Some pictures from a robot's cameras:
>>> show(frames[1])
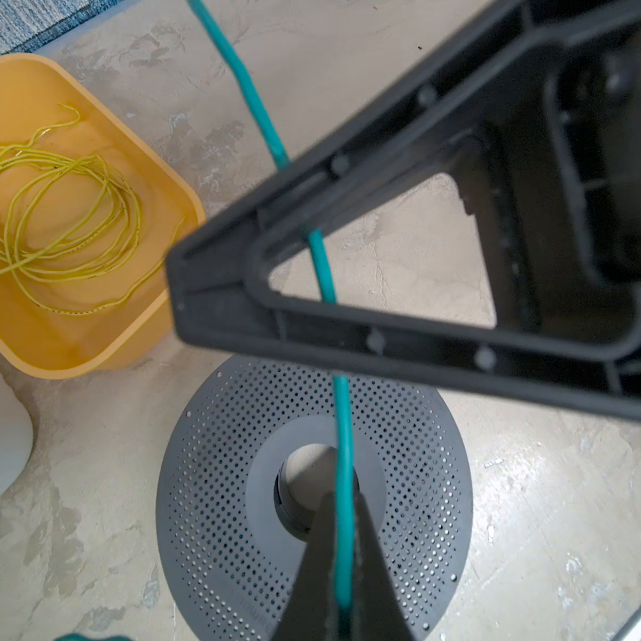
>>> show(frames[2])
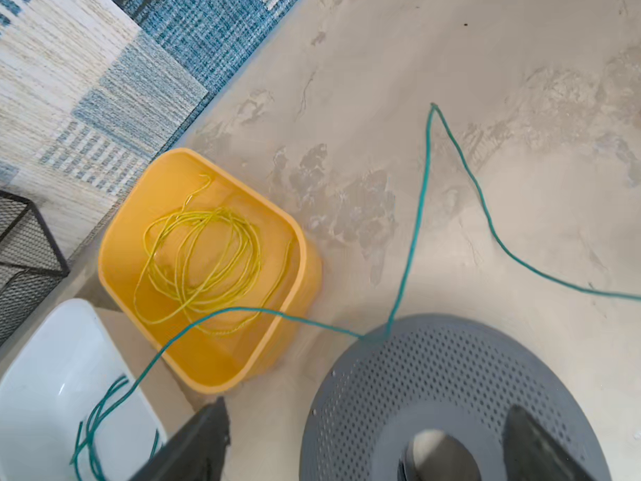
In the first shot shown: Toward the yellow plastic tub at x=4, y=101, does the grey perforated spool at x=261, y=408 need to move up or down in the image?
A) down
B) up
B) up
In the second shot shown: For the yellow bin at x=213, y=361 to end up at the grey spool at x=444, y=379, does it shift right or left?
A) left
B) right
B) right
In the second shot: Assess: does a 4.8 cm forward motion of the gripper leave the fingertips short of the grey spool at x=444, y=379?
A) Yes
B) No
A) Yes
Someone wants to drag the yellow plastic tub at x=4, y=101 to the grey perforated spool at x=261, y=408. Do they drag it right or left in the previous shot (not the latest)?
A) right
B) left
A) right
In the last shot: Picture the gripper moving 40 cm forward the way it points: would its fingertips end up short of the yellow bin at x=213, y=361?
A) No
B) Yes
A) No
